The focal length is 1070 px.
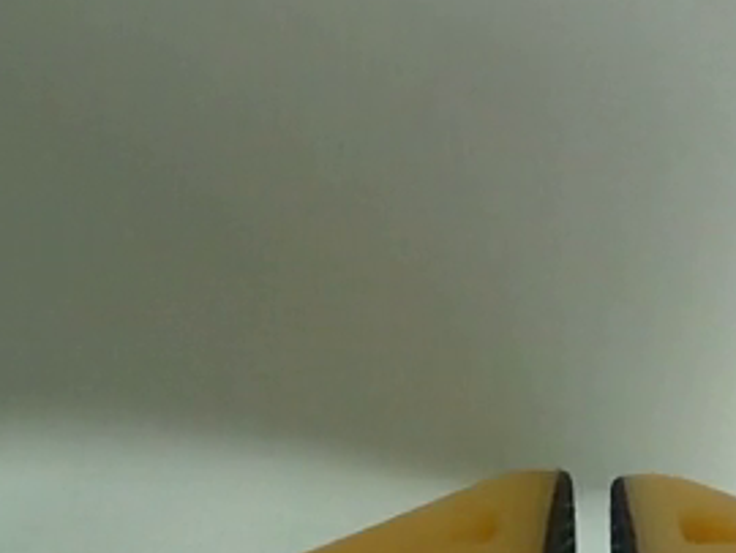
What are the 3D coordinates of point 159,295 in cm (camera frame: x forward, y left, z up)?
(12.7, 2.3, -0.2)

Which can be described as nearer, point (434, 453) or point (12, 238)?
point (12, 238)

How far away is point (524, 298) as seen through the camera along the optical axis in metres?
0.149

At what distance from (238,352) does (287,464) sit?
0.054 ft

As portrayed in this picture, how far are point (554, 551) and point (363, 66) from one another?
7.1 cm

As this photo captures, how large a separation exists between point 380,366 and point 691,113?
0.198 feet

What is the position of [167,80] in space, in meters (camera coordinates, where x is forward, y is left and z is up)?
(0.121, 0.022, 0.022)

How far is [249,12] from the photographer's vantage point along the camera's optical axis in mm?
122

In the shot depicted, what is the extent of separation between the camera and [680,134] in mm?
155

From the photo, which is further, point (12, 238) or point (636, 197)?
point (636, 197)

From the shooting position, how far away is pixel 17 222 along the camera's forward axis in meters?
0.119

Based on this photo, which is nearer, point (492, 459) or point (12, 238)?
point (12, 238)

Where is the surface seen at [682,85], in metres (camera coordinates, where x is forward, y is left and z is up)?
(0.153, -0.047, 0.028)

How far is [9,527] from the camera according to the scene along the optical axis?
130mm

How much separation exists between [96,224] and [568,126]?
0.206 feet

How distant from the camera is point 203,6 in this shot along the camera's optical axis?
120 mm

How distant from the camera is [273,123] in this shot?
12.7cm

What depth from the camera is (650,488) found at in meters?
0.085

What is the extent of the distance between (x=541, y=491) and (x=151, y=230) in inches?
2.29

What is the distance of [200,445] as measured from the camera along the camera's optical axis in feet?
0.441
